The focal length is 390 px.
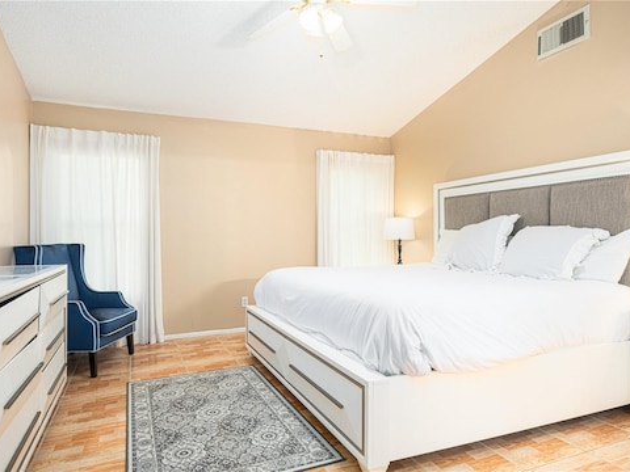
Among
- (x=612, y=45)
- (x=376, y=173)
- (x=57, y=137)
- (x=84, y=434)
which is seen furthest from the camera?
(x=376, y=173)

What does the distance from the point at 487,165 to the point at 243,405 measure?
10.1 ft

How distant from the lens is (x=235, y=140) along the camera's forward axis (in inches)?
168

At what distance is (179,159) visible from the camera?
401 cm

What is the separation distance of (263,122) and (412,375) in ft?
11.1

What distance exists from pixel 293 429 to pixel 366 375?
70 centimetres

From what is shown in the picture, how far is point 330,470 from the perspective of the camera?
70.9 inches

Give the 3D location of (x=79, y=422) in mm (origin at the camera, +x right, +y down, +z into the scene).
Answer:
(-1365, 1083, 2159)

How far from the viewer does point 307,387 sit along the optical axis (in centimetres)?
223

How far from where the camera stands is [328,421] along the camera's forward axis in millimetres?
2003

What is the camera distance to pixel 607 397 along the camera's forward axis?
237 centimetres

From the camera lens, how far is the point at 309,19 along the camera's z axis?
2.31m

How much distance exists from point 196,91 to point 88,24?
109 centimetres

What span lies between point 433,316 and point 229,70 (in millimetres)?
2758

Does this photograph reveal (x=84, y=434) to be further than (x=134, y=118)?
No

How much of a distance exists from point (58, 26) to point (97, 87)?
75 cm

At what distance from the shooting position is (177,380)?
280 centimetres

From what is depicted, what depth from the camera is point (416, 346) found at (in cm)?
173

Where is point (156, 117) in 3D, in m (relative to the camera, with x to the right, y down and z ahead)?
(-1.64, -1.23, 3.93)

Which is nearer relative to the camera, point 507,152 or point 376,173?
point 507,152

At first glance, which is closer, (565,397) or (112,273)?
(565,397)

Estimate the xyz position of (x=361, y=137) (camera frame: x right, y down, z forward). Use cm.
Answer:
(57, -125, 498)

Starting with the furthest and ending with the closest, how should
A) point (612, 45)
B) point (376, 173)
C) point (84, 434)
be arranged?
point (376, 173)
point (612, 45)
point (84, 434)
